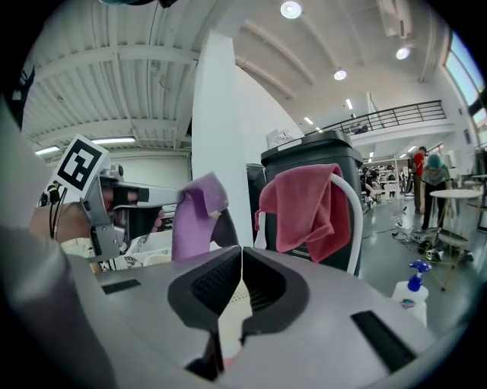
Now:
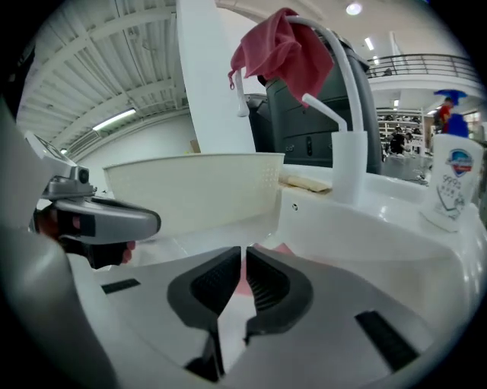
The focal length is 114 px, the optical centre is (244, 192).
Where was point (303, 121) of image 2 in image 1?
hidden
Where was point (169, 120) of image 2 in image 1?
[165, 158]
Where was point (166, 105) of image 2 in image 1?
[165, 144]
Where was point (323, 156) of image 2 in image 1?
hidden
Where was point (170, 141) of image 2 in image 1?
[160, 178]
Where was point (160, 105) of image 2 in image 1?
[159, 141]
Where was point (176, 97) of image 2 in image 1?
[176, 139]
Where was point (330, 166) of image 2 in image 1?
hidden
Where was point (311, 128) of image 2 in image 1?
hidden
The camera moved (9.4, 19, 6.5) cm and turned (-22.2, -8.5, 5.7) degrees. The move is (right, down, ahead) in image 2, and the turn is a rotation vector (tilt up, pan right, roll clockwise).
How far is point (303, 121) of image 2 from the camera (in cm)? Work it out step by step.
Same point in image 1: hidden, so can't triangulate
Depth ≈ 43.2 cm
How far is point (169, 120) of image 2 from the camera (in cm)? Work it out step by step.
Same point in image 1: (165, 158)
Lens distortion: too large to triangulate
Depth ≈ 288.1 cm
